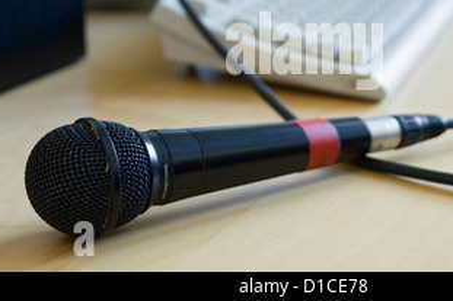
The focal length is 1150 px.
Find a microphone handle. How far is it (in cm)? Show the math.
Position in the image: (246, 153)
Edge pixels: (153, 167), (398, 135)
Apparent size = sqrt((398 - 153)^2 + (167 - 135)^2) = 247 px
Physical size ≈ 13.0 cm
Distance from the camera = focal length * physical size / apparent size = 1150 * 13.0 / 247 = 60.5 cm
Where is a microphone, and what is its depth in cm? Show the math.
Position in the image: (191, 162)
Edge pixels: (25, 185), (444, 124)
Apparent size = sqrt((444 - 25)^2 + (185 - 124)^2) = 423 px
Physical size ≈ 21.3 cm
Distance from the camera = focal length * physical size / apparent size = 1150 * 21.3 / 423 = 57.9 cm
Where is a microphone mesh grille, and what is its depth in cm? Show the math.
Position in the image: (86, 178)
Edge pixels: (25, 183), (150, 169)
Apparent size = sqrt((150 - 25)^2 + (183 - 169)^2) = 126 px
Physical size ≈ 6.1 cm
Distance from the camera = focal length * physical size / apparent size = 1150 * 6.1 / 126 = 55.7 cm
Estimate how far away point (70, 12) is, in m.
0.78
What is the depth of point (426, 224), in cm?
59.6
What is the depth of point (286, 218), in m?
0.60
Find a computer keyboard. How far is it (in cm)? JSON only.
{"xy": [327, 6], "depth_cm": 81.4}
